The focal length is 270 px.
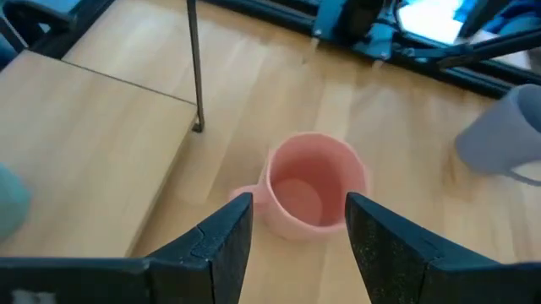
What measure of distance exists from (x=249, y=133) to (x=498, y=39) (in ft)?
1.215

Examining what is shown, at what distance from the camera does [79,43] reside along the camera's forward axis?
35.7 centimetres

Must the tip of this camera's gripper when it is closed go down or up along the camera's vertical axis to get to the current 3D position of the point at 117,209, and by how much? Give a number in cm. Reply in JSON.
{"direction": "down", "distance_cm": 2.8}

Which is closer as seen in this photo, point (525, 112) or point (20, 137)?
point (20, 137)

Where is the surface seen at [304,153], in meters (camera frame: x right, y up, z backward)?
(0.031, 0.001, -0.267)

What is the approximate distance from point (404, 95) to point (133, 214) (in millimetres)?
401

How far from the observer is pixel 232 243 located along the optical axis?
0.241 feet

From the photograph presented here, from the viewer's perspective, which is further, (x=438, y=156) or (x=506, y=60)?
(x=506, y=60)

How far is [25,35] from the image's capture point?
343 millimetres

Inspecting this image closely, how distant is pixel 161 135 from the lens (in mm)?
274

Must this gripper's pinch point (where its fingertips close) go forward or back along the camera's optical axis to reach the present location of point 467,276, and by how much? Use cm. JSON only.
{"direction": "back", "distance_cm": 6.2}

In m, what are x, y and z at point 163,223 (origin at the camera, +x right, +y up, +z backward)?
(-0.112, -0.070, -0.279)

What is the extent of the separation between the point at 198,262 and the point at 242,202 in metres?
0.039

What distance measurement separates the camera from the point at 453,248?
63mm

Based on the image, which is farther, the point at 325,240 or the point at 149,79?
the point at 149,79

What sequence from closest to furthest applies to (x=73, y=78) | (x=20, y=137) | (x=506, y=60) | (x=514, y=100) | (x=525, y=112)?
(x=20, y=137) → (x=73, y=78) → (x=514, y=100) → (x=525, y=112) → (x=506, y=60)

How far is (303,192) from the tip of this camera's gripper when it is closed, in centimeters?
21.1

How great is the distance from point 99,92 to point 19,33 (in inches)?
7.09

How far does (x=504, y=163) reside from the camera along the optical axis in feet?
1.119

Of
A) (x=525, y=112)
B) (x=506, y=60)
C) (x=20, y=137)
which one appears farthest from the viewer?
(x=506, y=60)

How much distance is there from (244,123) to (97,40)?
9.09 inches

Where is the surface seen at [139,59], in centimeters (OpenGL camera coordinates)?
(-17.9, 12.7, -36.3)

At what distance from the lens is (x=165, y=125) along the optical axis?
280 millimetres

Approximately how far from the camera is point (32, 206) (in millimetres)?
225

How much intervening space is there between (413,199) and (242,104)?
251 millimetres

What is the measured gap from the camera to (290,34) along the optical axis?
0.439 meters

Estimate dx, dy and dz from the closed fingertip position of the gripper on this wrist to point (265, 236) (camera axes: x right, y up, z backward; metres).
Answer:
(-0.018, -0.068, -0.181)
